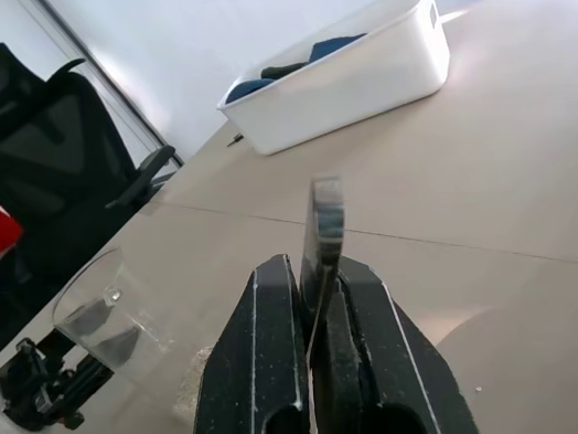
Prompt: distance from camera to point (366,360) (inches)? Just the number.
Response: 2.4

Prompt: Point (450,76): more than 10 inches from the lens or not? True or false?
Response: true

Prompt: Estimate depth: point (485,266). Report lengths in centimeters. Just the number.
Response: 25.6

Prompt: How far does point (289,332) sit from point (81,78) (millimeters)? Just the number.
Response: 1052

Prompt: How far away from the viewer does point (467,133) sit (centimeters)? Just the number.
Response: 36.8

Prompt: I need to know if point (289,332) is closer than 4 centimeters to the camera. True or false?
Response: false

